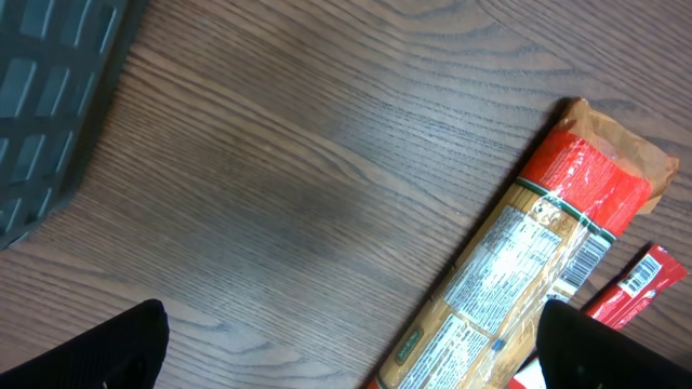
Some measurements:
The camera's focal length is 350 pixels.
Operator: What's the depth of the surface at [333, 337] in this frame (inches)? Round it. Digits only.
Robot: 11
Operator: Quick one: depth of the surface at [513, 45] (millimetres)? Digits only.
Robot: 238
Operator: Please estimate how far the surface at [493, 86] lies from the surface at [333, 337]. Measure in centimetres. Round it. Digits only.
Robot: 22
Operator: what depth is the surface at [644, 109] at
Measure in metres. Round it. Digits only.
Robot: 0.25
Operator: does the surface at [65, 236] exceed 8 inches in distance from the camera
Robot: yes
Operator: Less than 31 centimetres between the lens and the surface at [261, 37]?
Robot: yes
